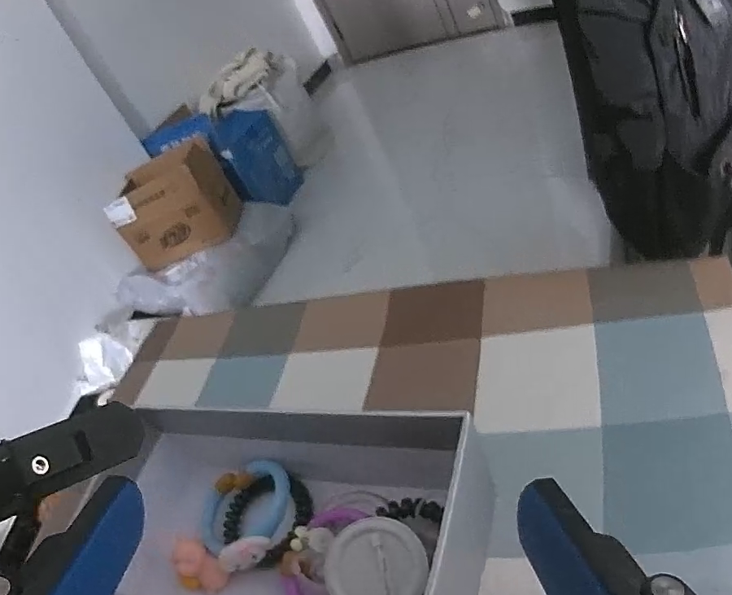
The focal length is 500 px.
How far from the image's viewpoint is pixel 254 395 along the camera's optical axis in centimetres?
31.1

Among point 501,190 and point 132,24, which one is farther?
point 132,24

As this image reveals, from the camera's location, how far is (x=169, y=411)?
9.25 inches

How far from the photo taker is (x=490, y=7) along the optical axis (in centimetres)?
202.9

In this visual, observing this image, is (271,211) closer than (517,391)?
No

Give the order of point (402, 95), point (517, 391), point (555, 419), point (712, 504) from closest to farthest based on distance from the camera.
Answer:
point (712, 504), point (555, 419), point (517, 391), point (402, 95)

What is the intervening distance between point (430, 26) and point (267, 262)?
5.500ft

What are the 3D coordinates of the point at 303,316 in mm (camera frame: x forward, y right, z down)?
(352, -44, 13)

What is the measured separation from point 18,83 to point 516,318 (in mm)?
1232

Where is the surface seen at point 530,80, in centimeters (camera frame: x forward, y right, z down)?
(154.3, 56.7, -74.8)

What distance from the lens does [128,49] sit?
4.144ft

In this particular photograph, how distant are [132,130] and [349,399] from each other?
132.4 cm

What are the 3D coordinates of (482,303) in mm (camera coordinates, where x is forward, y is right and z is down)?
(294, 70, 3)

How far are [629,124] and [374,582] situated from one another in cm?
38.5

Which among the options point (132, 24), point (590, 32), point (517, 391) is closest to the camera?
point (517, 391)

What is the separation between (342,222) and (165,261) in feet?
1.50

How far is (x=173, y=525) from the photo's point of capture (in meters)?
0.25

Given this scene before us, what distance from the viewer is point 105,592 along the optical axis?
0.07m

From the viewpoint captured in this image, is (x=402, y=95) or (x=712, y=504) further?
(x=402, y=95)

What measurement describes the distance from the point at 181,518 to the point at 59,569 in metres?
0.21

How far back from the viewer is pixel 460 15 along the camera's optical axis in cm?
209.8

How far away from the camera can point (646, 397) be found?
20.6 cm

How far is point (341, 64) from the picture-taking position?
7.977 feet
